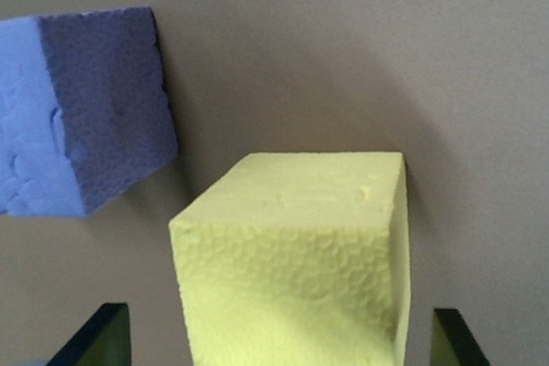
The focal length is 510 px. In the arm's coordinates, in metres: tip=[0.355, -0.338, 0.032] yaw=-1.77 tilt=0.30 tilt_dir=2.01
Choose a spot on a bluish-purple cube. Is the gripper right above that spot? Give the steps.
Bluish-purple cube: at (32, 111)
Where the gripper would land: (281, 334)
Error right in the image ~ -0.062 m
Error up in the image ~ 0.075 m
Image right, in the arm's axes = (cos(yaw), sin(yaw)) = (cos(-1.77), sin(-1.77)) = (-0.198, -0.980)
Image up, in the arm's axes = (-sin(yaw), cos(yaw)) = (0.980, -0.198)
Move = error right * image right + error up * image up = -0.062 * (-0.198, -0.980) + 0.075 * (0.980, -0.198) = (0.086, 0.046) m
Goal = tip + move = (0.355, -0.338) + (0.086, 0.046) = (0.441, -0.292) m
Length of the move = sqrt(0.086**2 + 0.046**2) = 0.098 m
Lined up (within 0.02 m)? 0.098 >= 0.02, so no
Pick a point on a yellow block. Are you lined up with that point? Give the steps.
Yellow block: at (298, 288)
Where the gripper would land: (281, 334)
Error right in the image ~ 0.013 m
Error up in the image ~ 0.032 m
Image right, in the arm's axes = (cos(yaw), sin(yaw)) = (cos(-1.77), sin(-1.77)) = (-0.198, -0.980)
Image up, in the arm's axes = (-sin(yaw), cos(yaw)) = (0.980, -0.198)
Move = error right * image right + error up * image up = 0.013 * (-0.198, -0.980) + 0.032 * (0.980, -0.198) = (0.029, -0.019) m
Goal = tip + move = (0.355, -0.338) + (0.029, -0.019) = (0.384, -0.357) m
Length of the move = sqrt(0.029**2 + (-0.019)**2) = 0.035 m
Lined up (within 0.02 m)? 0.035 >= 0.02, so no
